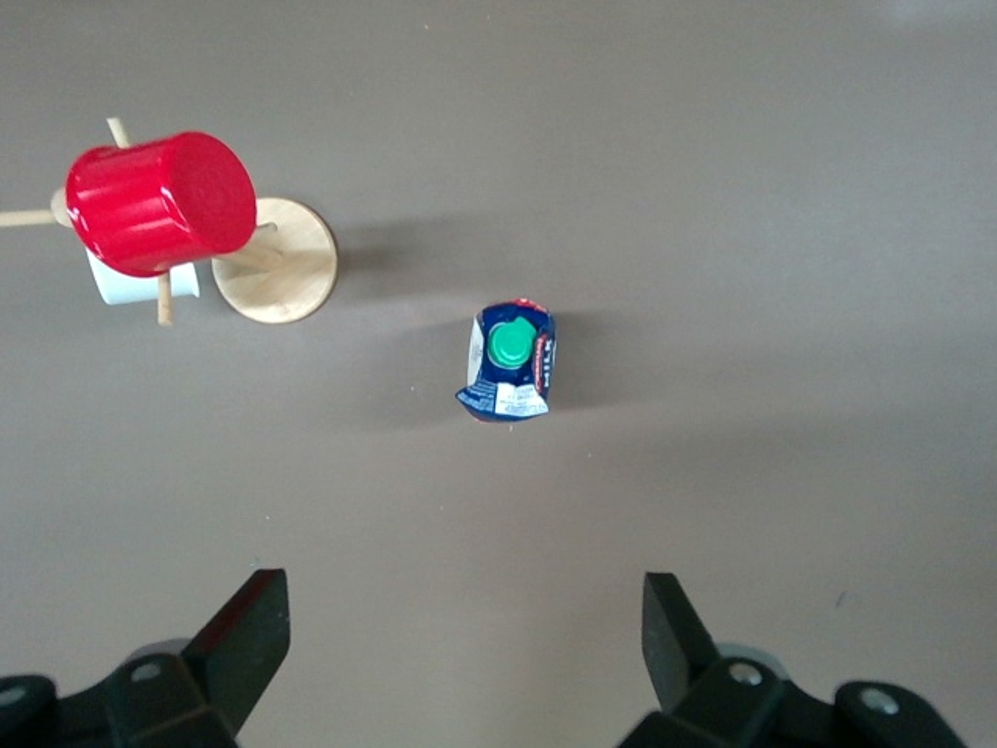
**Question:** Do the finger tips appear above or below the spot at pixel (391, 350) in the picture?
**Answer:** below

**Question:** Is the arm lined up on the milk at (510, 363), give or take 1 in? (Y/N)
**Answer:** N

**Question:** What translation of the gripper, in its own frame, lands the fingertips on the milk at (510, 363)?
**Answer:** 0.6 in to the right, then 2.0 in up, then 10.4 in forward

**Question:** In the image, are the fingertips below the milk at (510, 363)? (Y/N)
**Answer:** Y

